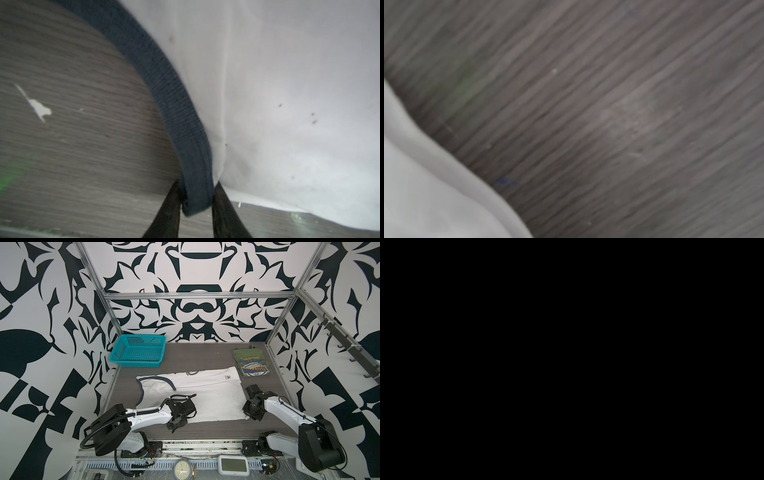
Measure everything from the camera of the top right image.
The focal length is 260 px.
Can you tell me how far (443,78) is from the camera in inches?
2.50

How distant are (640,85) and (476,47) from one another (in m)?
0.04

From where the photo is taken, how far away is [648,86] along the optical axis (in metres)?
0.07

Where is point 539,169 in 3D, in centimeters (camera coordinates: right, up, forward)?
(-1.0, -1.4, 7.3)

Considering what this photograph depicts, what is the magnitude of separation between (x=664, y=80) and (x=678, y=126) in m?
0.01

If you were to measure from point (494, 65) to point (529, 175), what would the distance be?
30mm

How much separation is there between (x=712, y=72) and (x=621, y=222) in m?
0.05

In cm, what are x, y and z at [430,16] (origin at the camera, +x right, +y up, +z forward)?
(-3.3, 2.2, 5.9)

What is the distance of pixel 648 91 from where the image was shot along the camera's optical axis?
6.9cm

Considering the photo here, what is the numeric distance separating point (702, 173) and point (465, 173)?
0.222ft

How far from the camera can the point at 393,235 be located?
74 millimetres

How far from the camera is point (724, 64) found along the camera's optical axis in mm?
69

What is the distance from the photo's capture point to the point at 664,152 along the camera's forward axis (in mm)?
75

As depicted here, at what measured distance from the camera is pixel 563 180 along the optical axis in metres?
0.07

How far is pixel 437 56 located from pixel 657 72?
0.05 meters

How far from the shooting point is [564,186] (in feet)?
0.25

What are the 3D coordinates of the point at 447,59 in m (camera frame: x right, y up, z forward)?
(-0.031, 0.013, 0.062)

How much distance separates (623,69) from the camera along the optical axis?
6.7cm
